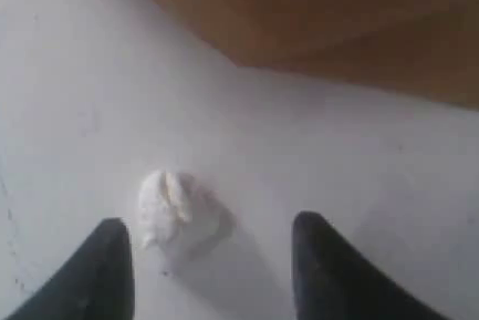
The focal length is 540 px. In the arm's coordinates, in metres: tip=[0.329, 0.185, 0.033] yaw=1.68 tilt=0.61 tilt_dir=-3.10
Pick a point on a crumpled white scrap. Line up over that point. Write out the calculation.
Crumpled white scrap: at (167, 205)
Spot straight below the gripper: (222, 268)
Gap right in the image ≈ -0.015 m
Gap up in the image ≈ 0.016 m
Image right, in the arm's axes = (cos(yaw), sin(yaw)) = (cos(1.68), sin(1.68)) = (-0.109, 0.994)
Image up, in the arm's axes = (-sin(yaw), cos(yaw)) = (-0.994, -0.109)
Move = gap right × image right + gap up × image up = -0.015 × (-0.109, 0.994) + 0.016 × (-0.994, -0.109) = (-0.014, -0.017) m
New position = tip + move = (0.329, 0.185) + (-0.014, -0.017) = (0.315, 0.168) m
Length of the move = √((-0.014)² + (-0.017)²) = 0.022 m
Already lined up (within 0.02 m)? 0.022 ≥ 0.02, so no
